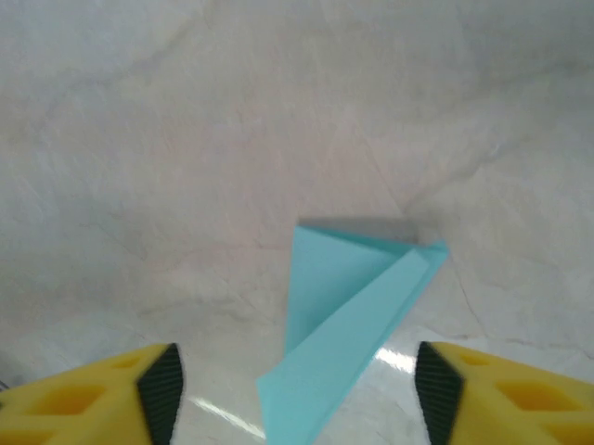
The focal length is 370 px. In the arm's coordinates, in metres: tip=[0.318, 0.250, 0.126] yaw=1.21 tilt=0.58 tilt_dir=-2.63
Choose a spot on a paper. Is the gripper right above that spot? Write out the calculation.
Paper: pixel (355, 285)
Going straight down, the gripper lands at: (394, 270)
Gap right in the image: about -0.022 m
Gap up in the image: about -0.012 m
Image right, in the arm's axes = (cos(yaw), sin(yaw)) = (cos(1.21), sin(1.21)) = (0.353, 0.936)
Image up, in the arm's axes = (-sin(yaw), cos(yaw)) = (-0.936, 0.353)
Move = gap right * image right + gap up * image up = -0.022 * (0.353, 0.936) + (-0.012) * (-0.936, 0.353) = (0.003, -0.025) m
Goal = tip + move = (0.318, 0.250) + (0.003, -0.025) = (0.321, 0.225) m
Length of the move = sqrt(0.003^2 + (-0.025)^2) = 0.025 m
Lined up (within 0.02 m)? 0.025 >= 0.02, so no
